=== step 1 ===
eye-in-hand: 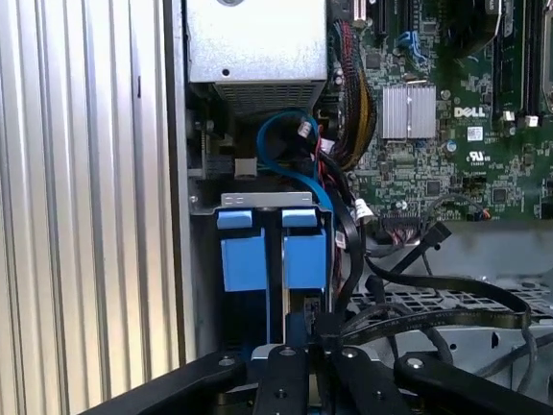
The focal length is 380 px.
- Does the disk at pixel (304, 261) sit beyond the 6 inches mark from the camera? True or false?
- True.
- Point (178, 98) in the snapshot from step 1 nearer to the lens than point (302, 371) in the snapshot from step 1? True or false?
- False.
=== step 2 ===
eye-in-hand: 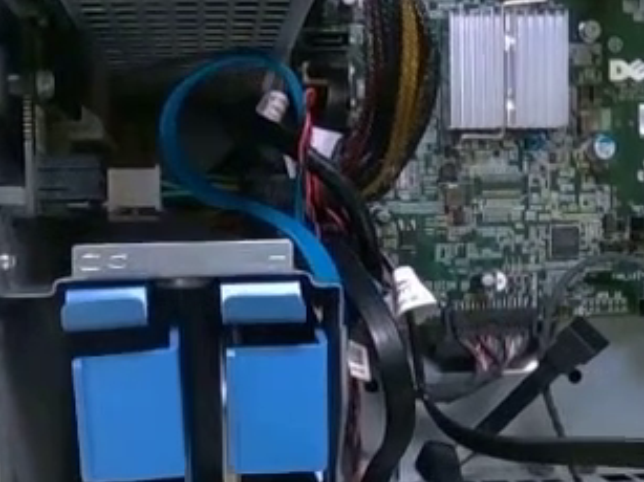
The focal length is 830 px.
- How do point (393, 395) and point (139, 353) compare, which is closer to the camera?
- Point (139, 353).
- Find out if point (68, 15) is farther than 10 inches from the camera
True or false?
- False.
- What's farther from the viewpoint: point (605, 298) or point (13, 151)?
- Point (605, 298).
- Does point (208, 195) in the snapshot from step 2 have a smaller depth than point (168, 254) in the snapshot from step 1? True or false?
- True.
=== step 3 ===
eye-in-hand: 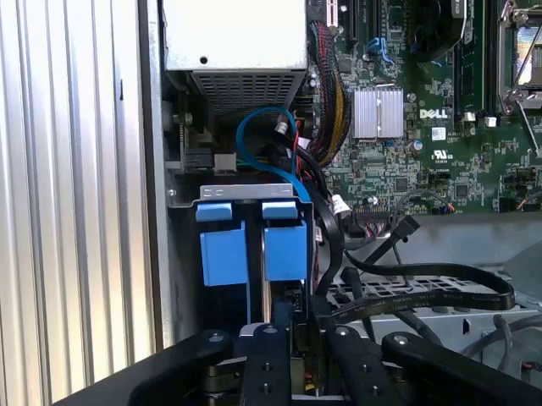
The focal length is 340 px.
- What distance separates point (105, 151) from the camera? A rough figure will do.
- Approx. 12 inches.
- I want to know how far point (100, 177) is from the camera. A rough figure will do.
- Approx. 12 inches.
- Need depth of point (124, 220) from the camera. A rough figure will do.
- Approx. 12 inches.
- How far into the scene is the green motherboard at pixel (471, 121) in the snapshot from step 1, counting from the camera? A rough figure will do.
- Approx. 12 inches.
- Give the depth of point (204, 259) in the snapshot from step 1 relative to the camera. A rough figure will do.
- Approx. 8 inches.
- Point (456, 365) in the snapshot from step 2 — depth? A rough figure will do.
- Approx. 12 inches.
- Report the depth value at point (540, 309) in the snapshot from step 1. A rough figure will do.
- Approx. 11 inches.
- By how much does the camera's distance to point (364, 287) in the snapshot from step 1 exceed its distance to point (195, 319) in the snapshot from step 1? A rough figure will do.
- Approx. 5 inches.
